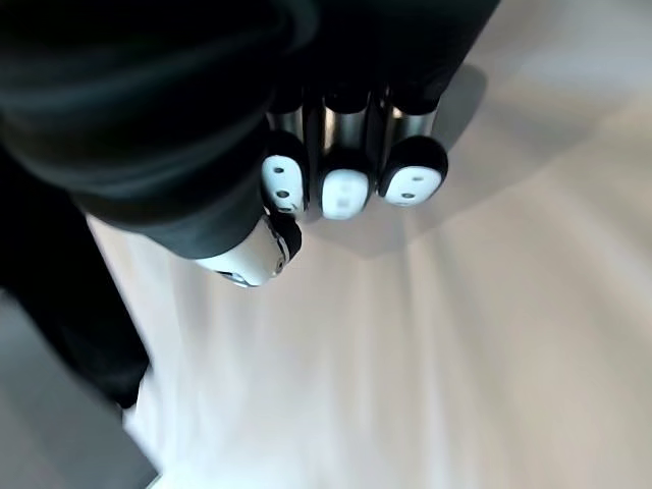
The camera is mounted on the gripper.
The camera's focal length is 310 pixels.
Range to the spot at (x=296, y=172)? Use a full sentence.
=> The spot at (x=296, y=172) lies at roughly 10.1cm from the camera.
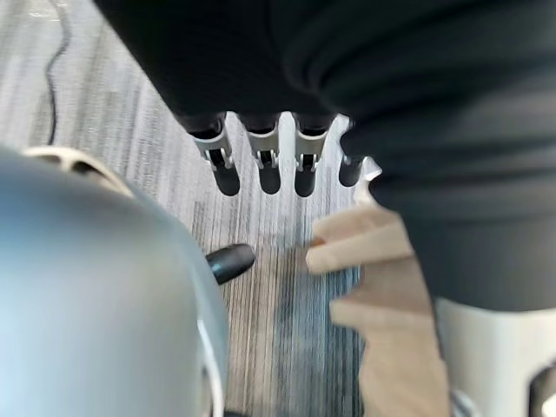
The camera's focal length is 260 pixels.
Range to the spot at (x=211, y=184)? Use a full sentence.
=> The spot at (x=211, y=184) lies at roughly 54.5cm from the camera.
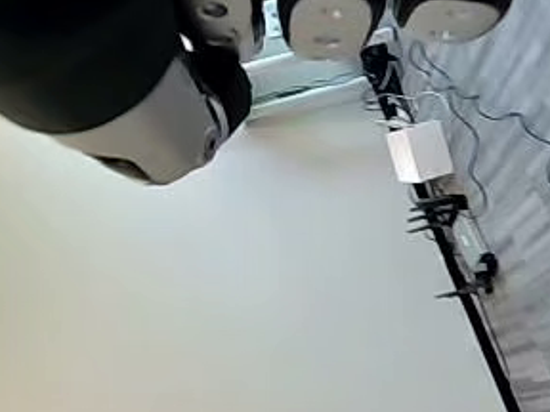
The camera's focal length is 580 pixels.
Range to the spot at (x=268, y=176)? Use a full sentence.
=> The spot at (x=268, y=176) lies at roughly 225.5cm from the camera.
